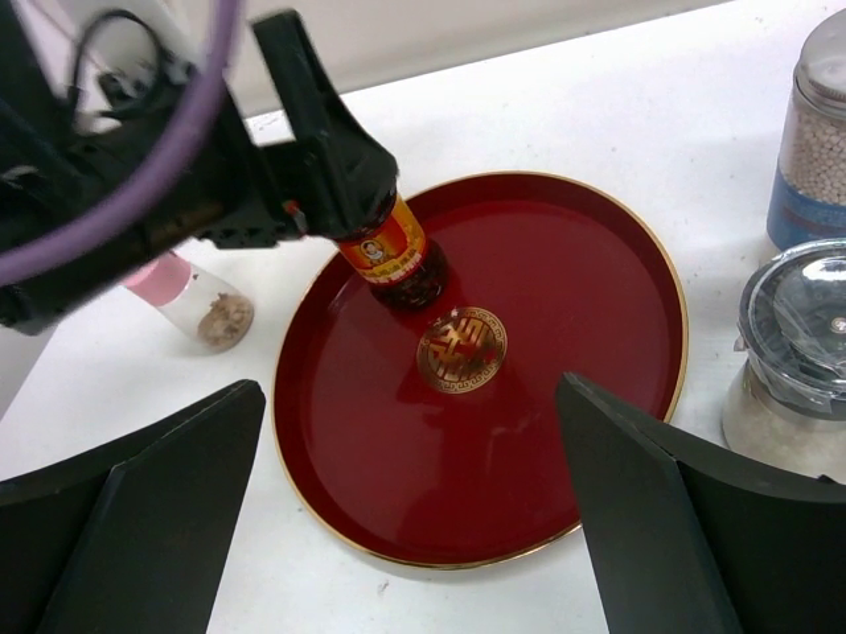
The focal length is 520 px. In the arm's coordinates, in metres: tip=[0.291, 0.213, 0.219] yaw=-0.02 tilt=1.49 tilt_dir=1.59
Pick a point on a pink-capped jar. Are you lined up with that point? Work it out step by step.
Pink-capped jar: pixel (201, 304)
Where the gripper would land if lowered vertically: (554, 529)
Error right in the image ≈ -0.273 m
Error up in the image ≈ 0.211 m
Image right, in the arm's axes = (cos(yaw), sin(yaw)) = (cos(-0.02), sin(-0.02)) = (1.000, -0.020)
Image up, in the arm's axes = (-sin(yaw), cos(yaw)) = (0.020, 1.000)
Move = error right × image right + error up × image up = -0.273 × (1.000, -0.020) + 0.211 × (0.020, 1.000) = (-0.269, 0.216) m
Target = tip + move = (0.291, 0.213) + (-0.269, 0.216) = (0.022, 0.429) m
Distance to move = √((-0.269)² + 0.216²) = 0.345 m
Lined up (within 0.02 m)? 0.345 ≥ 0.02, so no
